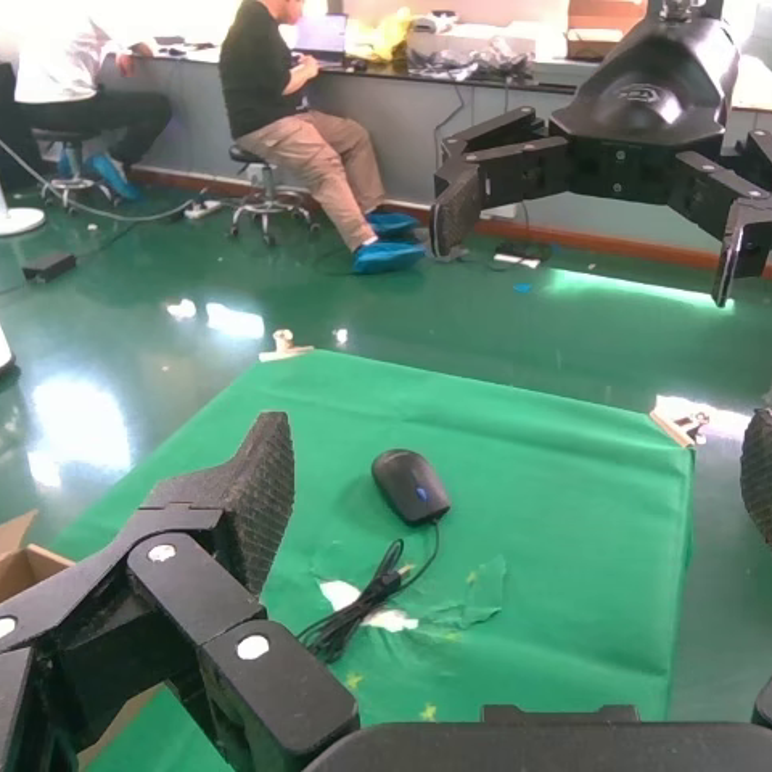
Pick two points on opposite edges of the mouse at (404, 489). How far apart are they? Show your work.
Physical span ≈ 6.0 cm
Opposite edges: (386, 500), (437, 472)
Span in pixels = √((437 − 386)² + (500 − 472)²) = 58 px
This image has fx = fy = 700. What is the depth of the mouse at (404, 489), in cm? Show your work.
Depth = focal length × physical span / span in pixels = 700 × 6.0 / 58 = 72.4 cm
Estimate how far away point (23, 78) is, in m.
3.330
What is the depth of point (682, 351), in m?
2.649
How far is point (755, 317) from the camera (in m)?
2.908
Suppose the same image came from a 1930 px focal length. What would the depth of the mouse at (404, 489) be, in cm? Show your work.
Depth = focal length × physical span / span in pixels = 1930 × 6.0 / 58 = 199.7 cm
